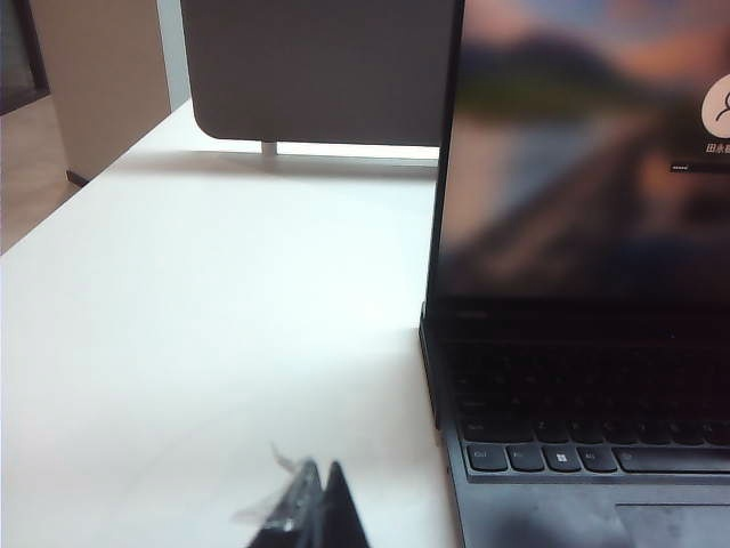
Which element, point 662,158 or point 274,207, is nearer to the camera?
point 662,158

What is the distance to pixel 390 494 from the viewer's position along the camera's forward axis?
0.888 feet

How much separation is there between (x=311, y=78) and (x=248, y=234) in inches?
11.03

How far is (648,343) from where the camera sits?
0.360 m

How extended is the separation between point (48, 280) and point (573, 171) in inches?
16.69

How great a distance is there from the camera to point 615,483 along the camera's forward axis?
0.842ft

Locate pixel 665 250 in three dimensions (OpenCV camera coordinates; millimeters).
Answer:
(201, -17, 360)

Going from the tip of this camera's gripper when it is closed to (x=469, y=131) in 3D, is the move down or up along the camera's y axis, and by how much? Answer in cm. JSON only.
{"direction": "up", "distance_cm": 12.7}

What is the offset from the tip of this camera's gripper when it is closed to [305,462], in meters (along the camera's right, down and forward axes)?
(-0.029, 0.065, 0.191)

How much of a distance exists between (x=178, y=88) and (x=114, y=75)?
0.339 metres

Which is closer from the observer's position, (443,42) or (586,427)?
(586,427)

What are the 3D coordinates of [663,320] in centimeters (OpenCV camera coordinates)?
(21.1, 3.3, 38.1)

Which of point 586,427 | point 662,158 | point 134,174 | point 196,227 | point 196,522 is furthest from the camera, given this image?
point 134,174

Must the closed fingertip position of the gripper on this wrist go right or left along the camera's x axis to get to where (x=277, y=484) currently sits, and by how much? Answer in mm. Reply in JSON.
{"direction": "left", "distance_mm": 42}

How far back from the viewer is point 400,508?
0.264 meters

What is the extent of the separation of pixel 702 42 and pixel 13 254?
1.855 feet

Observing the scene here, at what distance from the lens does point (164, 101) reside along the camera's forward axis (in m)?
2.341

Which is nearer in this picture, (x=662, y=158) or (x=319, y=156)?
(x=662, y=158)

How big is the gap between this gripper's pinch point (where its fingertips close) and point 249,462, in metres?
0.209

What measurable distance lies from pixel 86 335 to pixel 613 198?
38.0 cm

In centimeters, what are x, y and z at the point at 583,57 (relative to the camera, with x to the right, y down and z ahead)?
(12.3, -12.8, 30.6)

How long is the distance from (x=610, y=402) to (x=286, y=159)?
0.586 metres

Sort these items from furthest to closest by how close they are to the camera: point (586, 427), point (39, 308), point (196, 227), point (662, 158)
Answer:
point (196, 227)
point (39, 308)
point (662, 158)
point (586, 427)

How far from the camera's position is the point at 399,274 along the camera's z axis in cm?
47.7

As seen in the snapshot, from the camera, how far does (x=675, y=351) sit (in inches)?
13.93

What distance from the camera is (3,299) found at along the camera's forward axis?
1.351 feet

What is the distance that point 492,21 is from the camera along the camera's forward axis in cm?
29.7
